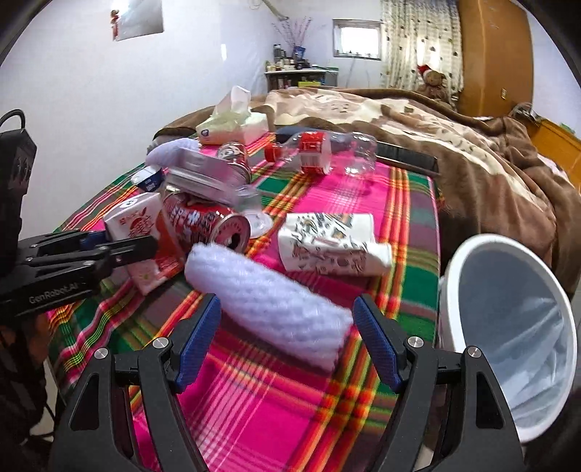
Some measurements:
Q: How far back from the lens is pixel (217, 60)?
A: 1368 millimeters
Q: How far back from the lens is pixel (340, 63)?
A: 1898 millimeters
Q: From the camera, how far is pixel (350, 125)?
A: 529 millimeters
